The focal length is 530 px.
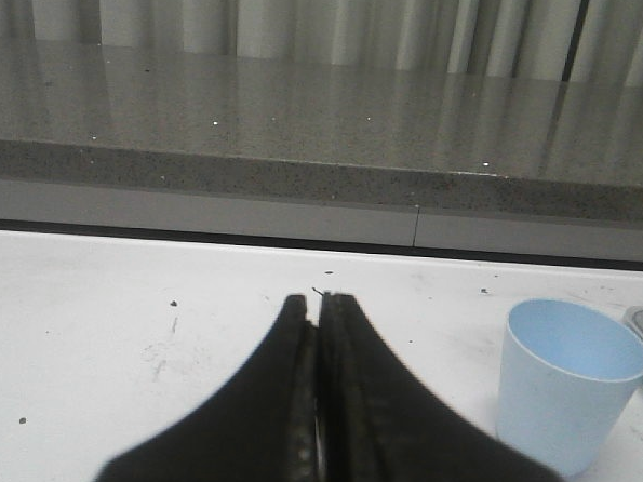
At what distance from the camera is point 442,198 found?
52.3 centimetres

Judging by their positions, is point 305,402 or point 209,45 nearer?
point 305,402

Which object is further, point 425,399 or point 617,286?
point 617,286

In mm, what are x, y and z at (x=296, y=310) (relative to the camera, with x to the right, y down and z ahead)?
(-5, 15, 115)

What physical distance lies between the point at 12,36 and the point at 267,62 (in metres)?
0.540

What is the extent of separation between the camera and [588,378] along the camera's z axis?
271 millimetres

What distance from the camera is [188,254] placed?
0.526m

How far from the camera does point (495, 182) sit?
1.683 feet

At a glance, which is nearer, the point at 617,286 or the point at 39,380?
the point at 39,380

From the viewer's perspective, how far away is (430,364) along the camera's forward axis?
40.4cm

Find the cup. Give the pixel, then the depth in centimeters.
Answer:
(568,382), 27.7 centimeters

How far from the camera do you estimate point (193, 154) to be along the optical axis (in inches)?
19.98

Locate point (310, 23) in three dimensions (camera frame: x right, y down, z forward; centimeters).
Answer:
(-2.2, -45.3, 108.4)

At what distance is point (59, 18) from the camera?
1.069 metres

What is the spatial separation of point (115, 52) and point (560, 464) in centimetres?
100.5

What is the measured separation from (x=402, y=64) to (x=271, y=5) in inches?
11.47

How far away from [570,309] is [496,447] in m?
0.304

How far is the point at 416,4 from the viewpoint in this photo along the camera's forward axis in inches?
40.53
